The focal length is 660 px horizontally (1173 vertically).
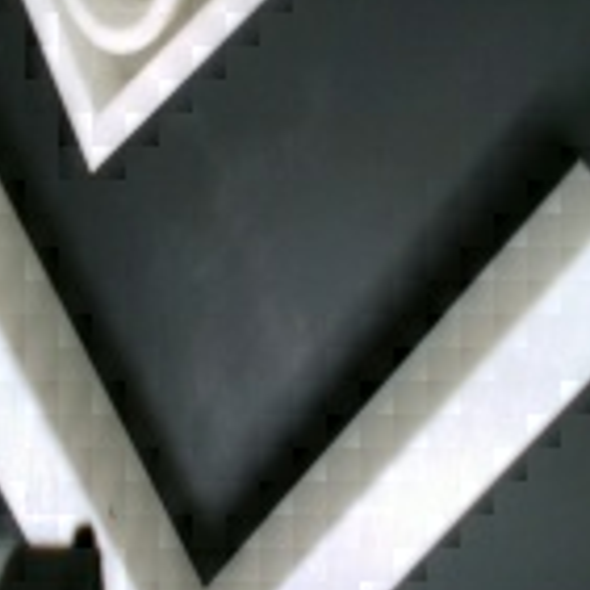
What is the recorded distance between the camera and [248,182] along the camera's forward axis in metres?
0.206

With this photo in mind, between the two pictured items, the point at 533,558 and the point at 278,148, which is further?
the point at 533,558

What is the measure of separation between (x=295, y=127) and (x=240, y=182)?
2.0cm

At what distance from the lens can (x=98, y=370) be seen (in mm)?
222

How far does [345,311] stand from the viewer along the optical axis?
0.214 m

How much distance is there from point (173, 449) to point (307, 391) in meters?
0.046

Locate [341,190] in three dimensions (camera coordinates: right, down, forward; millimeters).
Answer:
(14, -18, 206)

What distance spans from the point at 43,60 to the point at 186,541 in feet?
0.328

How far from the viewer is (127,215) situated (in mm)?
210

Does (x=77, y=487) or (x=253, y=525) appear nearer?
(x=77, y=487)

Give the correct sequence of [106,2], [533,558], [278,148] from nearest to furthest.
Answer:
[106,2] → [278,148] → [533,558]

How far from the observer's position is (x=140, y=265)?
0.700ft

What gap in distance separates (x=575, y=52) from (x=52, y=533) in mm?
176

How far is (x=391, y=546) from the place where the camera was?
0.652ft

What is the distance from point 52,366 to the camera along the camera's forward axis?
0.200m

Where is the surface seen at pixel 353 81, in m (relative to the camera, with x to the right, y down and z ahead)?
(0.018, -0.037, 0.199)

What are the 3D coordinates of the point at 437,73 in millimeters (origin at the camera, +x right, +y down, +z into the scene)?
(43, -38, 198)

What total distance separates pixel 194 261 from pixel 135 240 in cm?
1.9

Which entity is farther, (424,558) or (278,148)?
(424,558)

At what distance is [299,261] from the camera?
8.31 inches

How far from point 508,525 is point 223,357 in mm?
103

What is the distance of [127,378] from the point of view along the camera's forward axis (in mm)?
221

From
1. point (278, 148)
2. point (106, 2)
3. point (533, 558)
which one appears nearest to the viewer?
point (106, 2)
